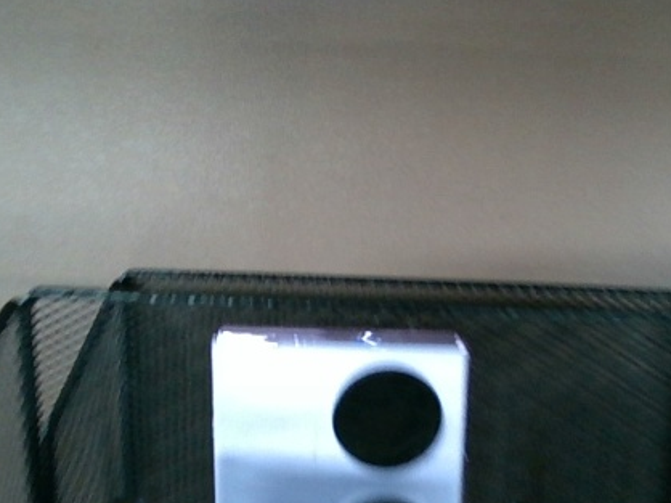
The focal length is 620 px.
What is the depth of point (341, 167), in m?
0.255
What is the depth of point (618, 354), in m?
0.259
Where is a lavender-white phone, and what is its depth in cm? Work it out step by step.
Pixel: (341, 470)
Edge pixels: (214, 469), (463, 475)
Size in the image = sqrt((463 - 214)^2 + (475 - 469)^2) = 249 px
Real size: about 9.6 cm
Depth = focal length * real size / size in the image = 620 * 9.6 / 249 = 23.9 cm
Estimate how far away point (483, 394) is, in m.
0.262
